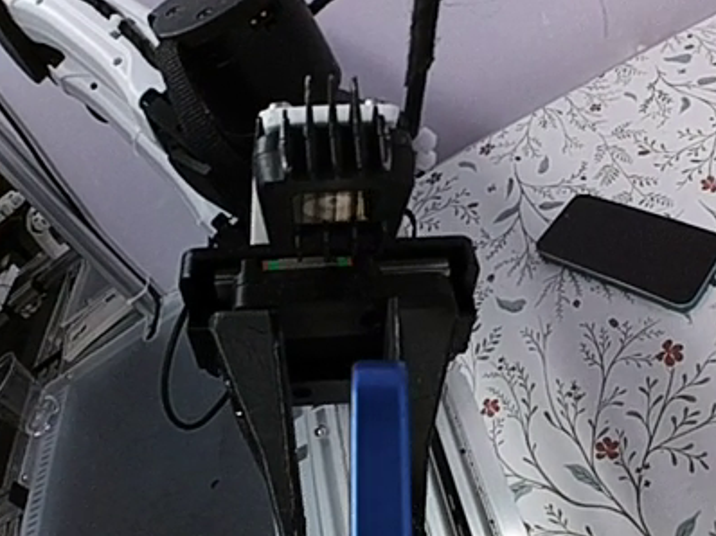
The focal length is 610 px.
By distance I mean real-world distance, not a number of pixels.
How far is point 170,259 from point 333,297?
0.599 metres

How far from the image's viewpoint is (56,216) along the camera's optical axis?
663 millimetres

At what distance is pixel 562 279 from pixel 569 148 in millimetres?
168

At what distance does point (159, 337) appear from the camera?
72.2 centimetres

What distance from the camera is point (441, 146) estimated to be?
72.7 cm

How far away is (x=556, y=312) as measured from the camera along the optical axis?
17.11 inches

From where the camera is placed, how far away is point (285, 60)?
0.215m

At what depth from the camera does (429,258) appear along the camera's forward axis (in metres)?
0.207

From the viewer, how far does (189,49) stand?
0.671ft

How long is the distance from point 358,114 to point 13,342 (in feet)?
3.751

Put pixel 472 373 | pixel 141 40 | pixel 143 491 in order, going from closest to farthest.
pixel 141 40 → pixel 472 373 → pixel 143 491

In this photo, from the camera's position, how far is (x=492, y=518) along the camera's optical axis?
13.76 inches

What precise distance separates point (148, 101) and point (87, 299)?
71.9 centimetres

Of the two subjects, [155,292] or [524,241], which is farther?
[155,292]

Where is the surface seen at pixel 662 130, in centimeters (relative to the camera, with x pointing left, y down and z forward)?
(-27.8, -12.7, 50.4)

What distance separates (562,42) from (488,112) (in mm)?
125

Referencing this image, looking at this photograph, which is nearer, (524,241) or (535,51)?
(524,241)

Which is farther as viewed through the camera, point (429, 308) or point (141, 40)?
point (141, 40)

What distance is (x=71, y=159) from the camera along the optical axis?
2.126ft

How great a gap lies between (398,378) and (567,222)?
428mm

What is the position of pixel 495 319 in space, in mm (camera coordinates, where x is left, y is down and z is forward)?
(-106, 39, 462)

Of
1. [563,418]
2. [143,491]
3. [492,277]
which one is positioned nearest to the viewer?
[563,418]

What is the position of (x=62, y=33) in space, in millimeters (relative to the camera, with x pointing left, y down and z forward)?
(186, -147, 336)
